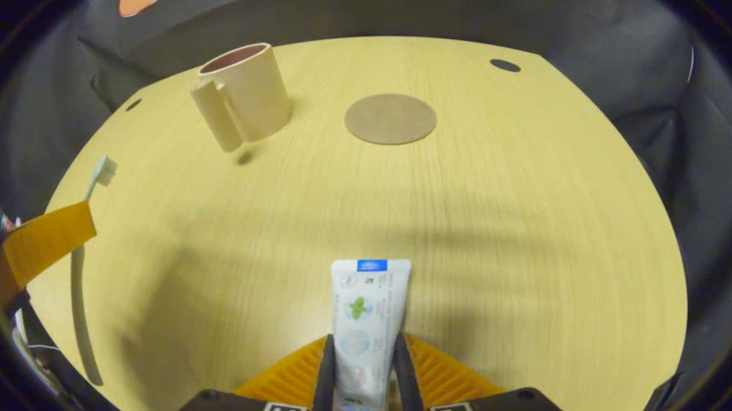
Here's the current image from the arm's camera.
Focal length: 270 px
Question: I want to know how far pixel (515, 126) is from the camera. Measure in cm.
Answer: 24.0

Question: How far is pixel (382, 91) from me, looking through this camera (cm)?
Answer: 28.4

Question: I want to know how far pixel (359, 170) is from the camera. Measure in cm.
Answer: 21.1

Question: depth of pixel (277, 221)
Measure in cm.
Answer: 18.9

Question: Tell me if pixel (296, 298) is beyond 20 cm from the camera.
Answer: no

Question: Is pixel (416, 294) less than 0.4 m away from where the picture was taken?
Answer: yes

